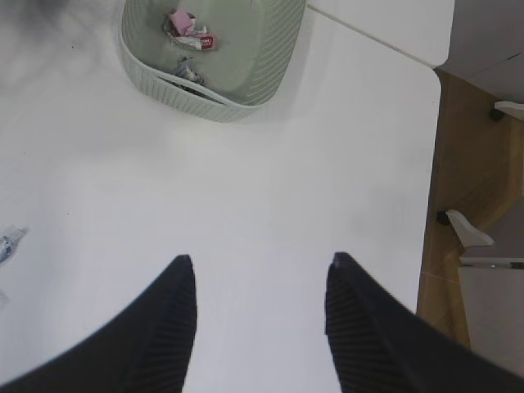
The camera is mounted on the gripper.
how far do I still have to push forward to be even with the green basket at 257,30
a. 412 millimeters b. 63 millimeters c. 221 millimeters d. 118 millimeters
a. 412 millimeters
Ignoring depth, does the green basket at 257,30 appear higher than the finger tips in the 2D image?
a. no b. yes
b. yes
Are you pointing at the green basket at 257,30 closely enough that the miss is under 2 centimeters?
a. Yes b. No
b. No
